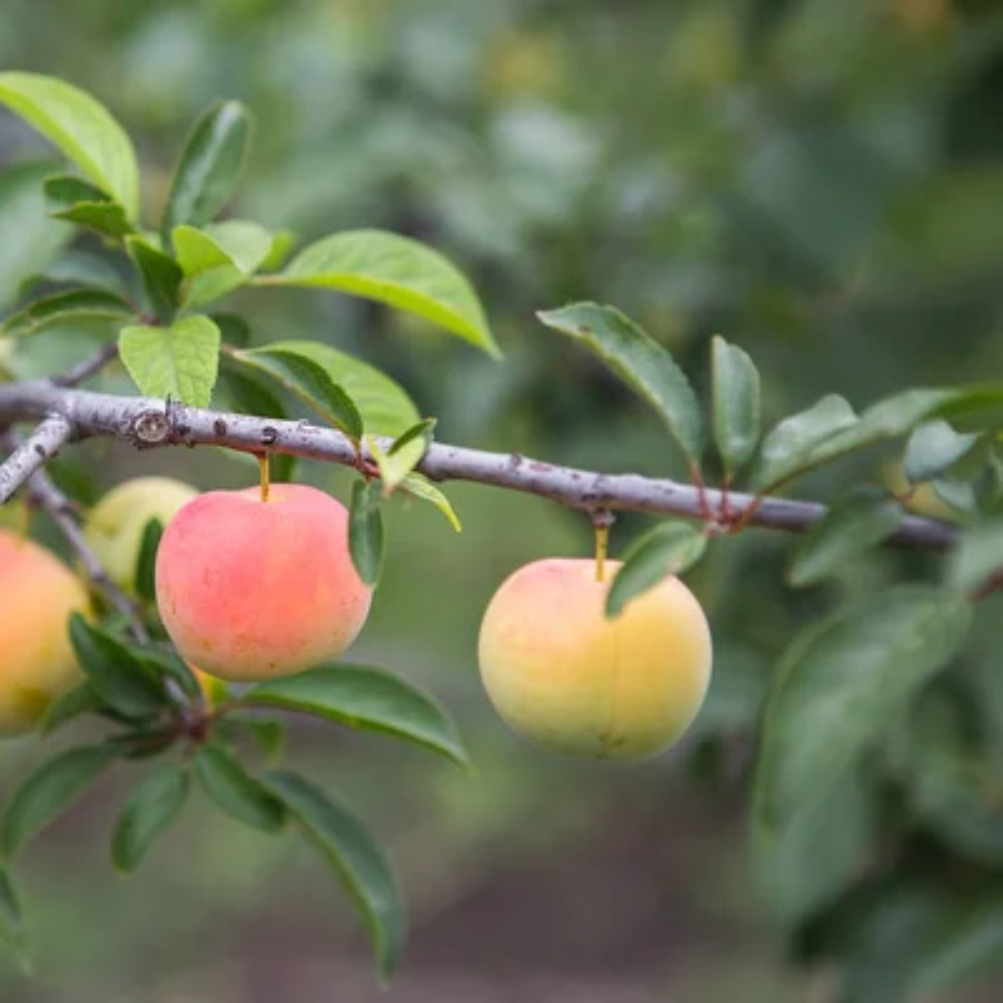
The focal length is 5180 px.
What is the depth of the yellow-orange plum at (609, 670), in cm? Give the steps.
Edge pixels: (477, 658), (713, 658)
True size ≈ 4.3 cm
Apparent size = 713 - 477 = 236 px
Depth = focal length * true size / apparent size = 5180 * 4.3 / 236 = 94.4 cm
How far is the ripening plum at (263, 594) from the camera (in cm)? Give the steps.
Edge pixels: (155, 589), (372, 589)
True size ≈ 4.0 cm
Apparent size = 372 - 155 = 217 px
Depth = focal length * true size / apparent size = 5180 * 4.0 / 217 = 95.5 cm
